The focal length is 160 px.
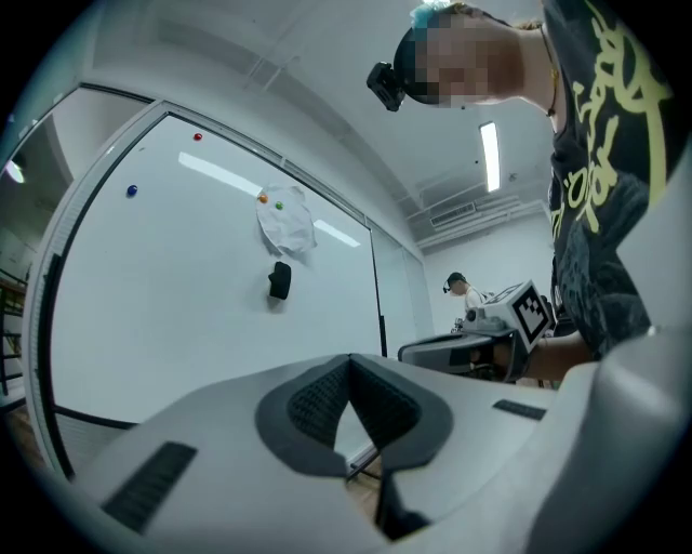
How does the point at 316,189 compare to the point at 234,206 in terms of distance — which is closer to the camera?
the point at 234,206

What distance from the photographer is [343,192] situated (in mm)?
1939

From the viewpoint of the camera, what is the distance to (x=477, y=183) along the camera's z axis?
278.5cm

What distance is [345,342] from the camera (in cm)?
60.2

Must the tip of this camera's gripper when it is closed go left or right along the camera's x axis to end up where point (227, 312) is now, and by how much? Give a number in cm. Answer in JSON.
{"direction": "left", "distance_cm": 30.2}

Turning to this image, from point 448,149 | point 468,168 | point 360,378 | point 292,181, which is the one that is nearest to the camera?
point 360,378

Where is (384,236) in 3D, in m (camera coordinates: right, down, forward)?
(0.571, -0.642, 2.567)

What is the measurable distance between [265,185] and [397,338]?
79.70 inches

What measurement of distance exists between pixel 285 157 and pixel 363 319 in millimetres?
1625

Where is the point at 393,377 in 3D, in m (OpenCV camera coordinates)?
(0.022, 0.051, 0.073)

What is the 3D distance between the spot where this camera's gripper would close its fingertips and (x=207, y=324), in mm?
380

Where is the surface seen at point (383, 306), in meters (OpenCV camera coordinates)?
(0.406, 0.366, 1.894)

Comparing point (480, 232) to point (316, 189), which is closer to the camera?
point (316, 189)

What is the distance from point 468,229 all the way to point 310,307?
13.505 ft

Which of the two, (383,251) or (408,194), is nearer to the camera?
(383,251)

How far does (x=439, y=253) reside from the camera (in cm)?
365.3

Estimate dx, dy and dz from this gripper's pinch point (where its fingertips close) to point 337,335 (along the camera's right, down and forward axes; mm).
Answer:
(-50, 170, 475)

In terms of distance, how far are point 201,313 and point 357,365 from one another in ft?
1.284

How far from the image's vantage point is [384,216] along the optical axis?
2807mm

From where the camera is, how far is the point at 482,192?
292.0 cm

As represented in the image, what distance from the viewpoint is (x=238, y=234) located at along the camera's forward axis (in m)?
0.409

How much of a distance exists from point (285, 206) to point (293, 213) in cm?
4.3

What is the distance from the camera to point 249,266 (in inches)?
16.21

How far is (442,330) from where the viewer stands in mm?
2986

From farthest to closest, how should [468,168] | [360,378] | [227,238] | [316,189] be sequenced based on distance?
[468,168] > [316,189] > [227,238] > [360,378]

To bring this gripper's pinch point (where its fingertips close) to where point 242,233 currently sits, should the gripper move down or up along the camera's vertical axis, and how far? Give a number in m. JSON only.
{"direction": "up", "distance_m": 0.179}

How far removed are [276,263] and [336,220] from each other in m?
0.457
